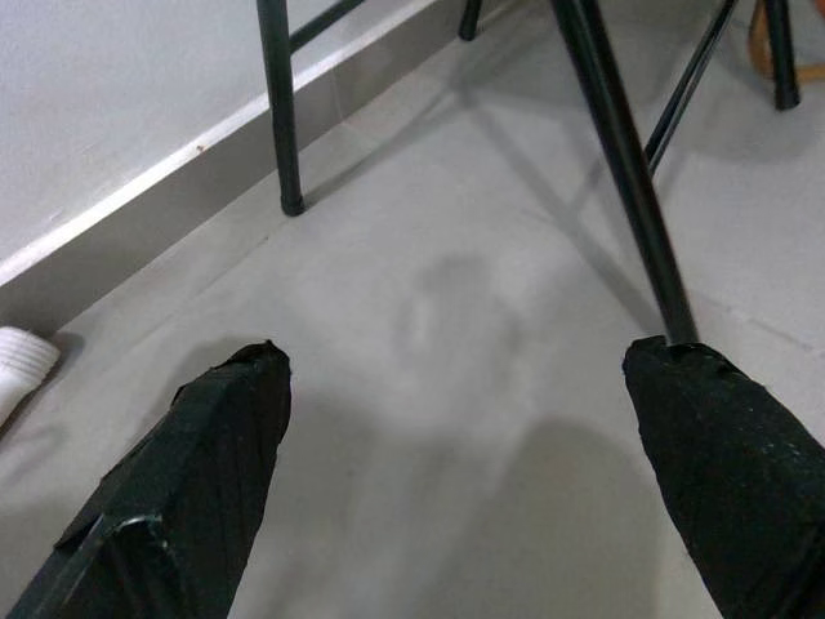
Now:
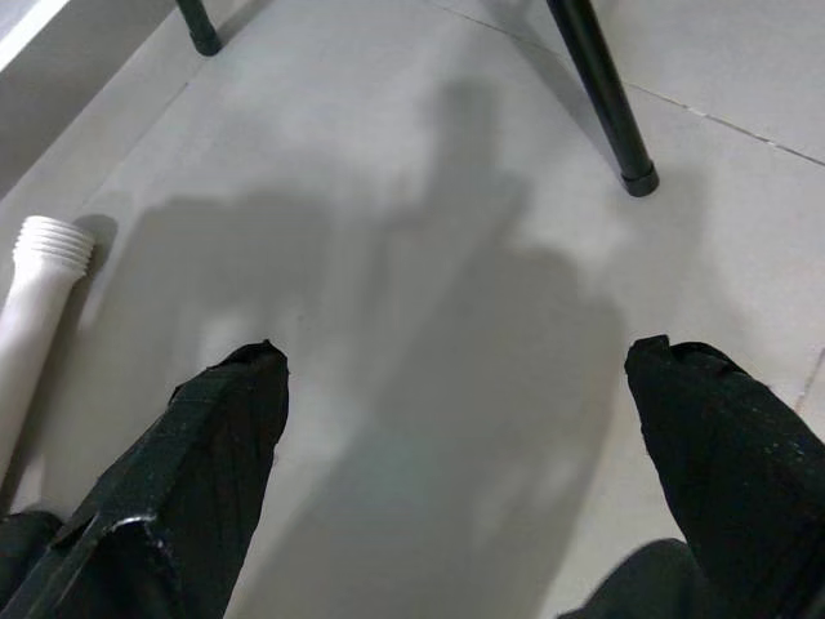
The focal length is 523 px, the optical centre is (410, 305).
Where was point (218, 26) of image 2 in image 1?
[303, 193]
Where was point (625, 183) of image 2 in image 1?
hidden
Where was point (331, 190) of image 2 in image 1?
[391, 347]
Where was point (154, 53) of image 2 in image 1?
[241, 208]
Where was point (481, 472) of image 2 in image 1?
out of view
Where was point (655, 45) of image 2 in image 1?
[696, 253]
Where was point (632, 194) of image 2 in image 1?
hidden
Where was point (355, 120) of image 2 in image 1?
[419, 286]
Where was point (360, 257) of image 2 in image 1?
[414, 416]
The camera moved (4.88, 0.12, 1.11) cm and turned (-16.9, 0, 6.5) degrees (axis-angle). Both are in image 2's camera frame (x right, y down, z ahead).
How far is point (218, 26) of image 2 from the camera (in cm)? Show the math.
In image 1: (303, 193)
Lens distortion: small
Corrected for the turn = (303, 193) rotated by (16.9, 0, -6.5) degrees = (268, 31)
Disparity in x = 268 − 218 = 50 px
Pixels from centre = 268 − 410 = -142 px
Depth = (focal length × move right − pixels from centre × move ahead) / disparity = (523 × 4.88 − (-142) × 1.11) / 50 = (2552.24 − (-157.62)) / 50 = 2709.86 / 50 = 54.2 cm
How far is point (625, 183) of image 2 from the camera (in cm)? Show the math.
In image 1: hidden, so can't triangulate
Depth ≈ 40.6 cm
